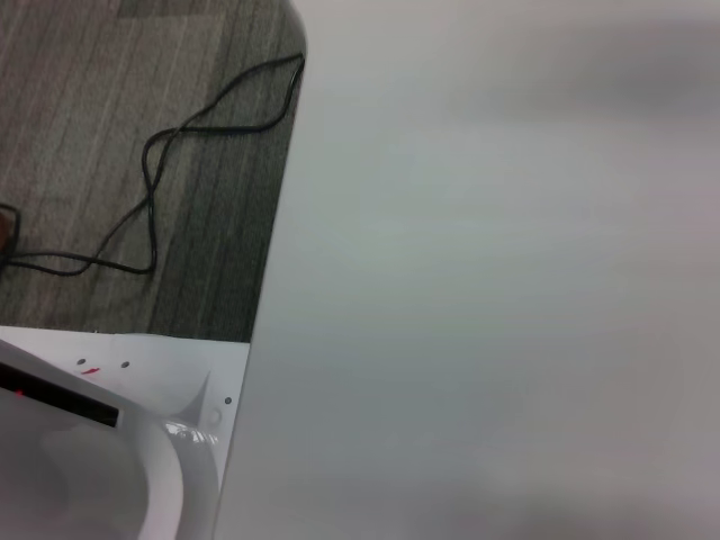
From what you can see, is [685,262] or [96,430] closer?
[685,262]

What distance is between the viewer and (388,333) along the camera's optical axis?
0.23 m

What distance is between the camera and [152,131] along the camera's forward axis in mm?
1287

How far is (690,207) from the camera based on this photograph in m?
0.23

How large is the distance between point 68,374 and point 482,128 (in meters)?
0.45

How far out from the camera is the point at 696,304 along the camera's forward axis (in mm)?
216

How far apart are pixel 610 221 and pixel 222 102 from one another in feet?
3.76

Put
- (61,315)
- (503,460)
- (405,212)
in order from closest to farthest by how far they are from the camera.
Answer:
(503,460), (405,212), (61,315)

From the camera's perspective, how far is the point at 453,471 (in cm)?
21.0

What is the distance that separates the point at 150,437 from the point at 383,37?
0.50 m

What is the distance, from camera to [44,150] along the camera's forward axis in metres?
1.33

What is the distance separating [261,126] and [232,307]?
350 millimetres

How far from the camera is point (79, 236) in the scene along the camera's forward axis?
1230 mm

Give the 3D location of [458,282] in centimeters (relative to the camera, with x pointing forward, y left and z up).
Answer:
(23.4, -3.1, -0.4)

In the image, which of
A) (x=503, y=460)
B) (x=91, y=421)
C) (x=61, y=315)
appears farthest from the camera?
(x=61, y=315)

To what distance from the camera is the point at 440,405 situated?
21.9 cm

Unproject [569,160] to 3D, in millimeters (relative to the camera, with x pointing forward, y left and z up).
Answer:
(244, -72, 40)

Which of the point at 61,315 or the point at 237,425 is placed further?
the point at 61,315

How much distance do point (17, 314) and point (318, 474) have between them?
114.3 cm

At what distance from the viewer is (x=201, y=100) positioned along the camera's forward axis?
129.1cm

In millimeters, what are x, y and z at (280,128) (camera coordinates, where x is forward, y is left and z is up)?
(1233, 157, 258)

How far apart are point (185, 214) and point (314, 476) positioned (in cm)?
104.4

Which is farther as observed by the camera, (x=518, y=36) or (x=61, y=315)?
(x=61, y=315)
